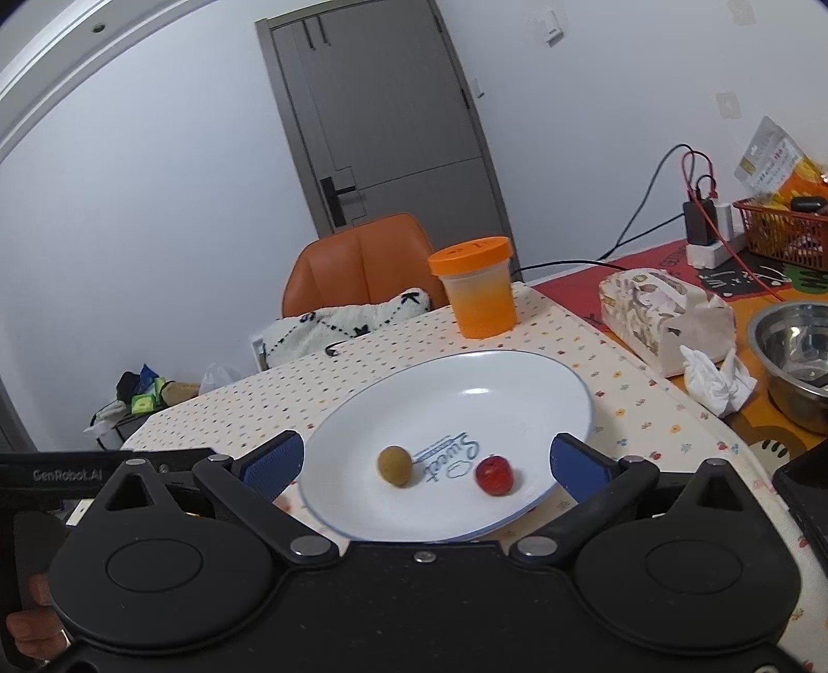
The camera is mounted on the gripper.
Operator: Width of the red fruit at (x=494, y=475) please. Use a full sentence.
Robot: The real width of the red fruit at (x=494, y=475) is roughly 0.9 inches.
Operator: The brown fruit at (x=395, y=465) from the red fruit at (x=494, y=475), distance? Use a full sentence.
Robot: As the crow flies, the brown fruit at (x=395, y=465) to the red fruit at (x=494, y=475) is 2.8 inches.
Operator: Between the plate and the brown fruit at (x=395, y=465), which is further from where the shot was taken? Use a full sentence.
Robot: Of the two, the brown fruit at (x=395, y=465) and the plate, the farther is the plate.
